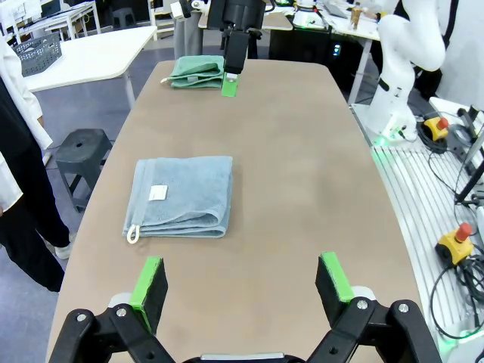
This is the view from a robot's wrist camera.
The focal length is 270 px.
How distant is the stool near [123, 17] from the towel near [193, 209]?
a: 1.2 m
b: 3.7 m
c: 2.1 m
b
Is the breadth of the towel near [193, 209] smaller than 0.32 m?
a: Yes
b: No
a
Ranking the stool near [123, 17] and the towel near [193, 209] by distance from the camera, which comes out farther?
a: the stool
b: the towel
a
